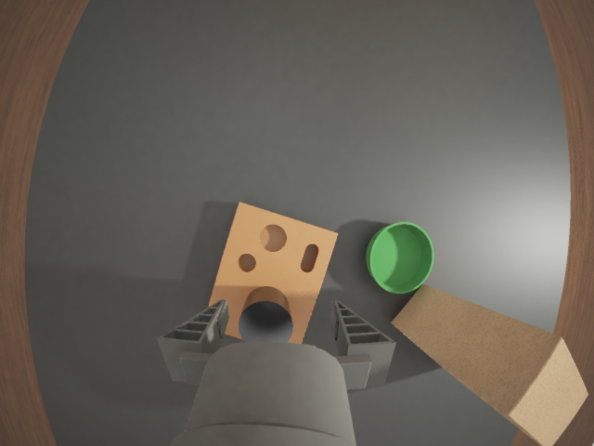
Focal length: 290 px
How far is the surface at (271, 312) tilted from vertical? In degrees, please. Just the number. 90
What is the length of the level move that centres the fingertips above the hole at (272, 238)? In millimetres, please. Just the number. 43
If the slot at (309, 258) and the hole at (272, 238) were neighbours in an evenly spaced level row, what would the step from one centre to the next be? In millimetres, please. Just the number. 36
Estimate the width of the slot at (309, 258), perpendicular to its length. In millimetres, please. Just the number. 12
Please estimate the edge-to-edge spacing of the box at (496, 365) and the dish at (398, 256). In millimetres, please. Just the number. 12
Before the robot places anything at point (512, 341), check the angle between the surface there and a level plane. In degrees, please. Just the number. 90
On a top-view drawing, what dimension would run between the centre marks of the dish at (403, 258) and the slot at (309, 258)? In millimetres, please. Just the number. 88
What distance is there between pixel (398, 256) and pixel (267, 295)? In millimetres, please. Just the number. 137
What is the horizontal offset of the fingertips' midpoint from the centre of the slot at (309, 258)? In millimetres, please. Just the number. 38
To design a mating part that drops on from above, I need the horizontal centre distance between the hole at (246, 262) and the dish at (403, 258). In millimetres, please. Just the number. 142
